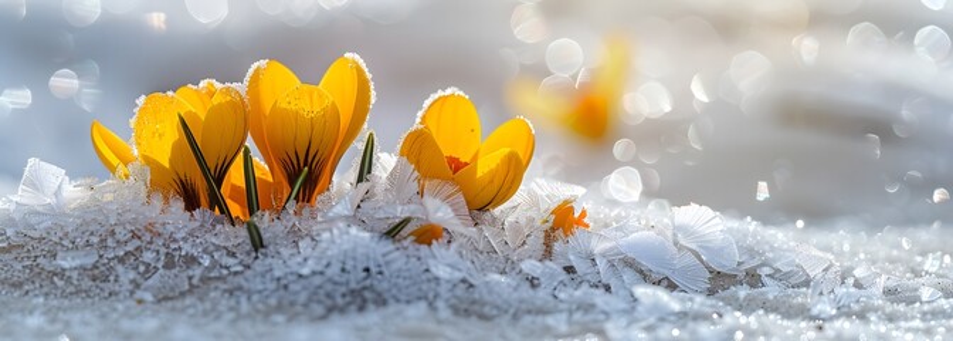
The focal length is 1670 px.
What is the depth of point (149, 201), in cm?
46.3
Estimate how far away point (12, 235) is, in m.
0.47
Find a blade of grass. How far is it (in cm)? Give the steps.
Position in the image: (206, 172)
Edges: (179, 114), (233, 225)
Size in the image = √((233 - 179)² + (225 - 114)²) = 123 px
Real size ≈ 3.4 cm
Distance from the camera = focal length × real size / size in the image = 1670 × 3.4 / 123 = 46.2 cm
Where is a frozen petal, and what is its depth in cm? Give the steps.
Position in the image: (304, 138)
Edges: (302, 84), (304, 201)
Size in the image = √((304 - 302)² + (201 - 84)²) = 117 px
Real size ≈ 3.2 cm
Distance from the camera = focal length × real size / size in the image = 1670 × 3.2 / 117 = 45.7 cm
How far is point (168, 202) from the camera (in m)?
0.47
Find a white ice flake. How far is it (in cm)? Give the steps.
Position in the image: (705, 236)
Edges: (677, 208), (736, 270)
Size in the image = √((736 - 677)² + (270 - 208)²) = 86 px
Real size ≈ 2.5 cm
Distance from the camera = focal length × real size / size in the image = 1670 × 2.5 / 86 = 48.5 cm
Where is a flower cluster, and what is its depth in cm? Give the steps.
Position in the image: (308, 144)
Edges: (91, 131), (529, 148)
Size in the image = √((529 - 91)² + (148 - 131)²) = 438 px
Real size ≈ 12.2 cm
Distance from the camera = focal length × real size / size in the image = 1670 × 12.2 / 438 = 46.5 cm
